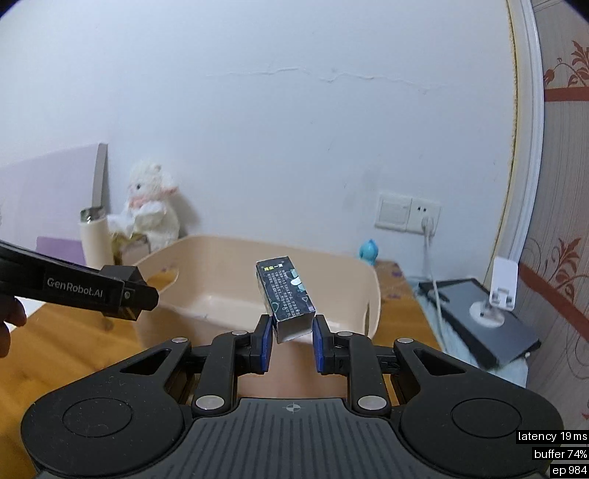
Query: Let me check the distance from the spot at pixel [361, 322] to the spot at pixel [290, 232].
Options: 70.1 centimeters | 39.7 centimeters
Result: 39.7 centimeters
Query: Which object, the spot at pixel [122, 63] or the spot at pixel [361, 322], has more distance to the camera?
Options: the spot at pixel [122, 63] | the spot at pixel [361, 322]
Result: the spot at pixel [122, 63]
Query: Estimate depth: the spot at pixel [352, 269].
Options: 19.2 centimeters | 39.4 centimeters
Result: 39.4 centimeters
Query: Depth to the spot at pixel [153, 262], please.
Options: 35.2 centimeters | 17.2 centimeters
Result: 35.2 centimeters
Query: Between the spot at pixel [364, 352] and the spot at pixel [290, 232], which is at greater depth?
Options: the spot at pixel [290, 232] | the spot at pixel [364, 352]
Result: the spot at pixel [290, 232]
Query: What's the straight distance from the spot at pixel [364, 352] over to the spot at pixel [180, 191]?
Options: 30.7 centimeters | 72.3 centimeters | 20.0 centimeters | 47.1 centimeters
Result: 72.3 centimeters
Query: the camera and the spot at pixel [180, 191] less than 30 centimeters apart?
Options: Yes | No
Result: No
